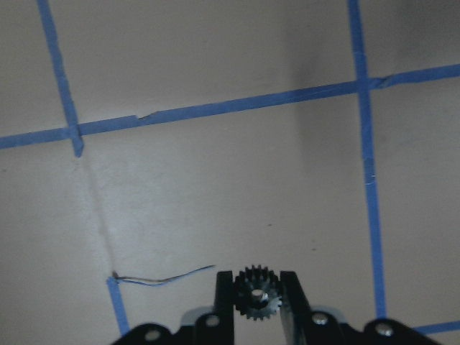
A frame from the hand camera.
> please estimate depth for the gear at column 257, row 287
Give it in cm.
About 14.1cm
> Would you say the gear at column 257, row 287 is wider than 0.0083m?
Yes
